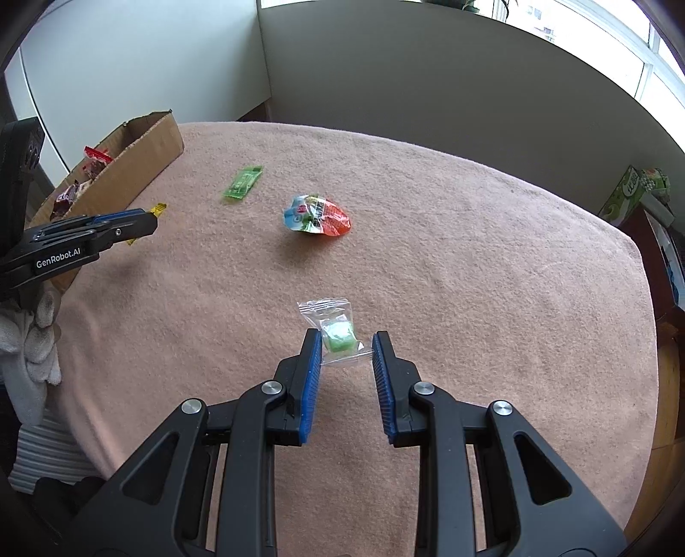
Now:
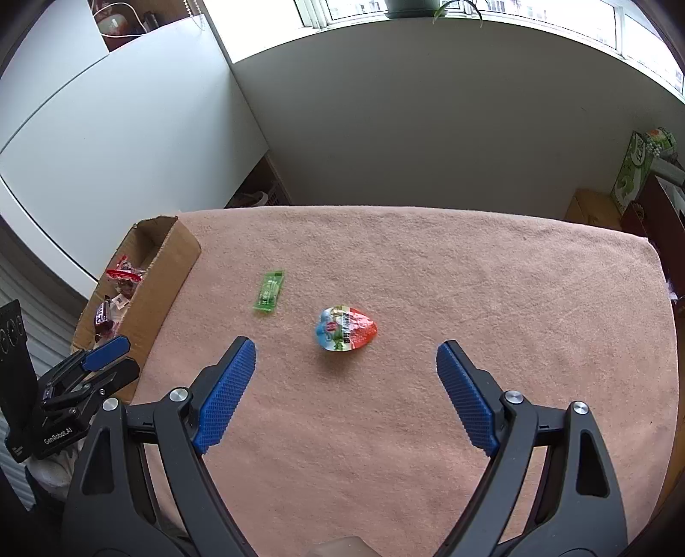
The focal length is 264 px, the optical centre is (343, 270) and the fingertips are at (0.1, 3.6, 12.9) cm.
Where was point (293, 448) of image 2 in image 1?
[225, 344]
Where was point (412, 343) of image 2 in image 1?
[387, 246]
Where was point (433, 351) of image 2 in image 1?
[409, 258]
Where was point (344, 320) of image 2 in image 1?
[317, 207]
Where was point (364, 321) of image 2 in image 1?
[338, 215]
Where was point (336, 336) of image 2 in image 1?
[306, 217]
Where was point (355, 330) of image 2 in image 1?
[327, 218]
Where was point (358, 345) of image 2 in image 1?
[327, 232]
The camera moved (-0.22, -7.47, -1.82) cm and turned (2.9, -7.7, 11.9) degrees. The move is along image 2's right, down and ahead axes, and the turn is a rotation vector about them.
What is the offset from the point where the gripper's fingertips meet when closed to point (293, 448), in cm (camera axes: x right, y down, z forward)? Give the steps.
Same point in image 1: (225, 344)
Lens distortion: too large to triangulate
Depth by eye ~ 17.1 cm
Right of the camera ~ -3.9 cm
Down from the camera ~ 14.0 cm
From the fingertips = (right, down, depth) - fingertips = (-3.9, 14.0, 17.1) - (0.1, 3.6, 12.9) = (-4.0, 10.4, 4.2) cm
Between the fingers? no
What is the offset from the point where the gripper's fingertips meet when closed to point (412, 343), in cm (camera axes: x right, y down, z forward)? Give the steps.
Same point in image 1: (387, 246)
Lens distortion: small
Corrected for the turn = (387, 246) rotated by (-2.9, 7.7, -11.9) degrees = (419, 246)
Parallax in y = 246 - 343 = -97 px
Pixels from centre = 246 - 270 = -24 px
Depth = (focal length * move down - pixels from centre * move ahead) / parallax = (264 * (-7.47) - (-24) * (-1.82)) / (-97) = (-1972.08 - 43.68) / (-97) = -2015.76 / (-97) = 20.8 cm
Right of the camera ~ 5.7 cm
Down from the camera ~ 6.0 cm
From the fingertips = (right, down, depth) - fingertips = (5.7, 6.0, 20.8) - (0.1, 3.6, 12.9) = (5.6, 2.4, 7.9) cm
Between the fingers? no
